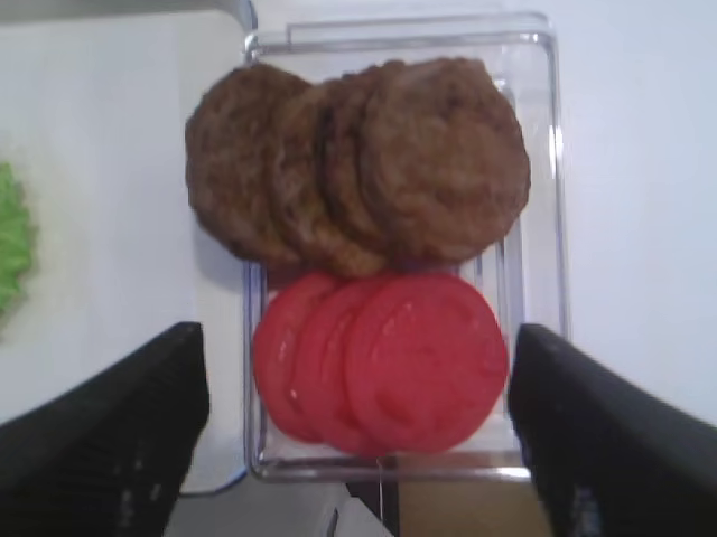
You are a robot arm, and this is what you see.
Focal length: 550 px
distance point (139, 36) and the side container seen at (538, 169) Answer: approximately 8.5 in
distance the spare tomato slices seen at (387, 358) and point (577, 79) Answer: approximately 6.7 in
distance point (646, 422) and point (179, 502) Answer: approximately 9.6 in
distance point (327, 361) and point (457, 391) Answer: approximately 2.4 in
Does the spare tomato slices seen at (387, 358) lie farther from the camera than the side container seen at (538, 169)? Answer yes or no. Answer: no
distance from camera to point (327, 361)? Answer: approximately 8.8 in
